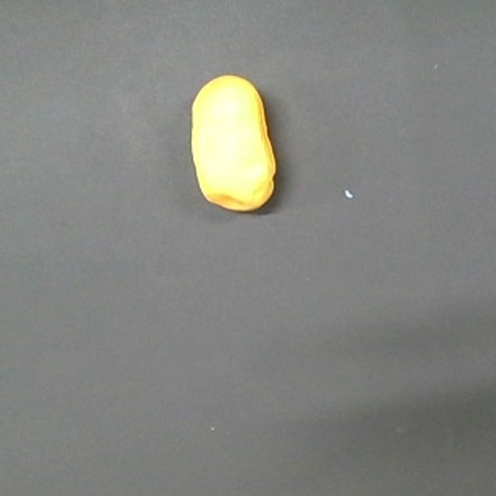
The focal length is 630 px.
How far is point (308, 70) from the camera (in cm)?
47.0
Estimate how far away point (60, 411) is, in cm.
52.9
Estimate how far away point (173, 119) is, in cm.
47.7
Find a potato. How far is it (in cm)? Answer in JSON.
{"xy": [234, 160], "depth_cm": 43.7}
